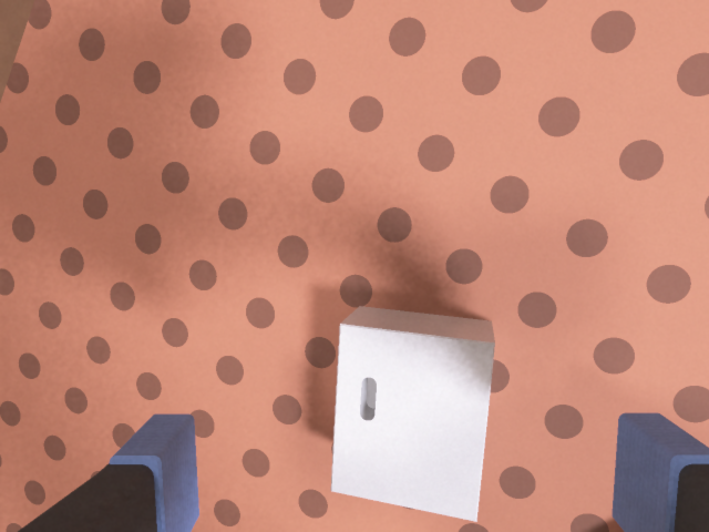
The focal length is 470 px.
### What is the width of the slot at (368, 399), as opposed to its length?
0.5 cm

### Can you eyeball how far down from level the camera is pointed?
74°

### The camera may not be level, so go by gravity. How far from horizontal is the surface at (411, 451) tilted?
0°

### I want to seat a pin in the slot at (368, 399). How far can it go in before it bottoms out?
1.1 cm

